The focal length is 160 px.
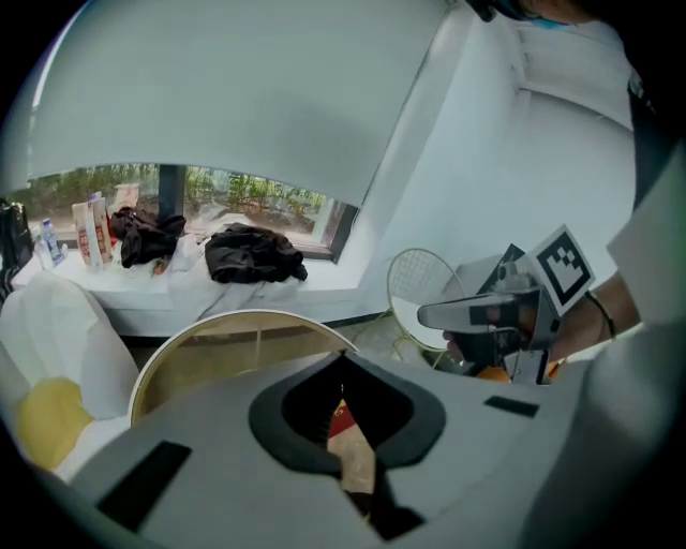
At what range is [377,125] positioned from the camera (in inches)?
23.79

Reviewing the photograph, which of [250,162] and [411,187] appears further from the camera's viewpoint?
[411,187]

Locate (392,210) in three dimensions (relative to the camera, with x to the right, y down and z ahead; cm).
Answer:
(24.0, -30.1, 72.2)

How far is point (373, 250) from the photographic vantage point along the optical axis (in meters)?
0.821

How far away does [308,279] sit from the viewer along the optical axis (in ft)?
2.626

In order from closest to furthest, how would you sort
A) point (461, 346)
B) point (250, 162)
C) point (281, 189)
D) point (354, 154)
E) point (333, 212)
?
point (461, 346) → point (250, 162) → point (354, 154) → point (281, 189) → point (333, 212)

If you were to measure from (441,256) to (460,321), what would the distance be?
1.317 meters

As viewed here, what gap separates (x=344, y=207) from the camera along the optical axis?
97.1cm

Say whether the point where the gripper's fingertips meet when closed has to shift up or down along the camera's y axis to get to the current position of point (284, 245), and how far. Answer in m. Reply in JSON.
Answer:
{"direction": "up", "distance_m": 0.182}

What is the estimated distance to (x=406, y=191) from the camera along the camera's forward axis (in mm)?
671

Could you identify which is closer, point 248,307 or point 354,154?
point 248,307

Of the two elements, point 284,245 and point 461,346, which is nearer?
point 461,346

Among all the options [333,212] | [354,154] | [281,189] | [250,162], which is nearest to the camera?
[250,162]

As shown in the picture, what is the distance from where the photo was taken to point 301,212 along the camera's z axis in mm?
1047

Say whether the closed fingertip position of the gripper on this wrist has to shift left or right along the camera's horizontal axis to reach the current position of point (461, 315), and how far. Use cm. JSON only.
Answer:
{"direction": "right", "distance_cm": 10.9}

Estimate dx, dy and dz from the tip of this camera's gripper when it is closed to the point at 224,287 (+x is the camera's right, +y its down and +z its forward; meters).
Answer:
(-0.412, -0.005, 0.373)

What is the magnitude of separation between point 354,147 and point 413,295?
1.069 metres

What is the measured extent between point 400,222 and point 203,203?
1036mm

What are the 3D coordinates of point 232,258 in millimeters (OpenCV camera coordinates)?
(-389, -53, 506)

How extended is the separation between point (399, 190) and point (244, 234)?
2.327 ft

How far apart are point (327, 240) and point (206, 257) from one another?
30.21 inches

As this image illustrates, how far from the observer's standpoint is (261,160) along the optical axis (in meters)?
0.491

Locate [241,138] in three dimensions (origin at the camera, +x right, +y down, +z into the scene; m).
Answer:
(-0.352, -0.473, 0.412)

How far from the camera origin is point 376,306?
118.0 cm

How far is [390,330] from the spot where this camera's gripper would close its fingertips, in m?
1.354

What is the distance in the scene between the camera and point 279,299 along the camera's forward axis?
629mm

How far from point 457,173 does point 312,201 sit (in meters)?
0.940
